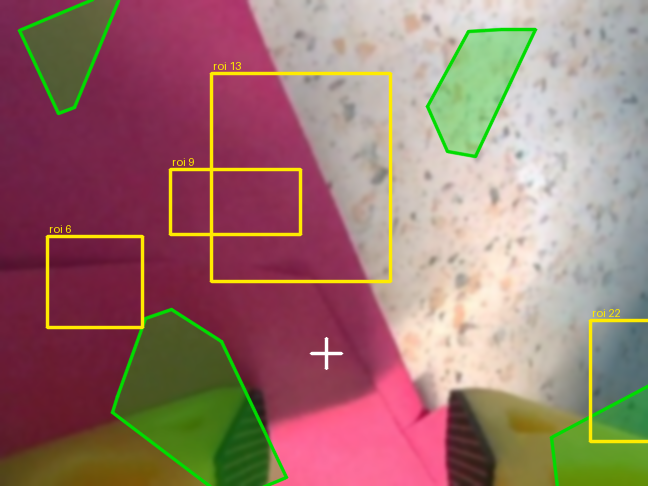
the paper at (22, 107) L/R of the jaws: Left.
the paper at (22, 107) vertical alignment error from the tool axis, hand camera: 5 cm up.
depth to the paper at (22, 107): 7 cm.
